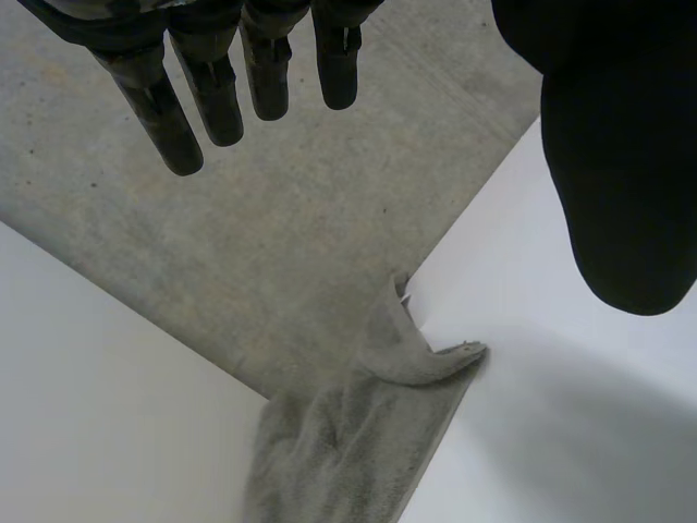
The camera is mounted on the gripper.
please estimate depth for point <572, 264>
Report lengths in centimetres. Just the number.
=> 34
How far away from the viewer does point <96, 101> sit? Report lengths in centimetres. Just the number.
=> 61
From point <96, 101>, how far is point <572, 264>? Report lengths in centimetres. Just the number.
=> 65
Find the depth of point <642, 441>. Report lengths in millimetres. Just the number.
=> 208
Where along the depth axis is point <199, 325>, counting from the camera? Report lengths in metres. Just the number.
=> 0.68
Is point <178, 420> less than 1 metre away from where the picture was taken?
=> Yes.
